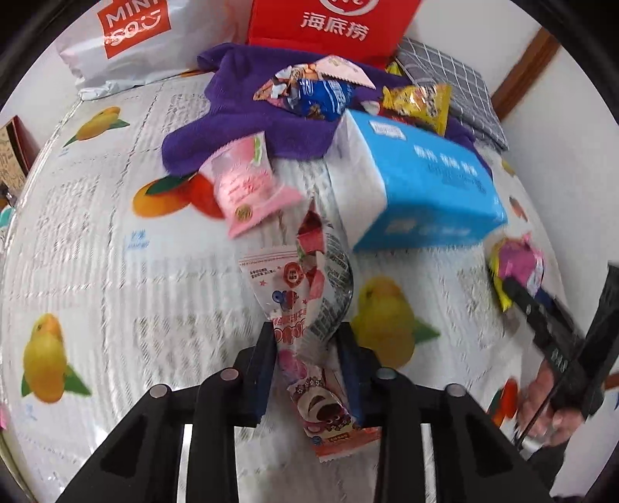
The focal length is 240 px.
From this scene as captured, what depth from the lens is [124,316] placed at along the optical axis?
108 mm

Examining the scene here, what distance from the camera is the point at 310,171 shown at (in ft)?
0.586

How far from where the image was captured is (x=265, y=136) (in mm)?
150

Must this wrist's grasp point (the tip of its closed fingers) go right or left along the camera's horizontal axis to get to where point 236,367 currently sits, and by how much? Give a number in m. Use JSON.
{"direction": "left", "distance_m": 0.026}

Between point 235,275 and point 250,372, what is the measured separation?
0.223 ft

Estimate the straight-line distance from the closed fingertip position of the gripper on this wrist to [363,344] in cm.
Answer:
3.8

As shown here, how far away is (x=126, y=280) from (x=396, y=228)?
0.170 m

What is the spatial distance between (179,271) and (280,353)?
7.6cm

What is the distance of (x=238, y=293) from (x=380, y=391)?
0.092 meters

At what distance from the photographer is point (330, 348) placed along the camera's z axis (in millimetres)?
105

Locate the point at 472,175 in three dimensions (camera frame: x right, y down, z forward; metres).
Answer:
(0.137, -0.076, 0.148)

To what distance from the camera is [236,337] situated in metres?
0.122

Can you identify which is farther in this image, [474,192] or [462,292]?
[462,292]

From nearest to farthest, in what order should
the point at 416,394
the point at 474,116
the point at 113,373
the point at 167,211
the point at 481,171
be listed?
the point at 416,394
the point at 113,373
the point at 167,211
the point at 481,171
the point at 474,116

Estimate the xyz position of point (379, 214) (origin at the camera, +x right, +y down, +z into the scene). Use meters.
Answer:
(0.041, -0.030, 0.123)

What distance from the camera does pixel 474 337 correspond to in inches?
6.31

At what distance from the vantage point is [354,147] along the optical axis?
0.136 metres

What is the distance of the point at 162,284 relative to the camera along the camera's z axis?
0.121m

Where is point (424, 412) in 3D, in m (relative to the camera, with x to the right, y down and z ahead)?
(0.040, 0.048, 0.062)

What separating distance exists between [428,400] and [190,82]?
356 mm

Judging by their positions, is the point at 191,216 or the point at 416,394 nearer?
the point at 416,394

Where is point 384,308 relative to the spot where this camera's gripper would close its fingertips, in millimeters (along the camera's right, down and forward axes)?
(53, -8, 20)

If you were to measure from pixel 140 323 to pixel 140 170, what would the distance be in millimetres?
118

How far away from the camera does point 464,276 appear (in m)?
0.182

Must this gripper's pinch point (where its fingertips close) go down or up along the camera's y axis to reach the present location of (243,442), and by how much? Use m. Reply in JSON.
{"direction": "down", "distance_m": 0.058}

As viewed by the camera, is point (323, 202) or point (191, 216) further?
point (323, 202)

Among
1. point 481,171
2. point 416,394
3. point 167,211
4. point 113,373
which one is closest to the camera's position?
point 416,394
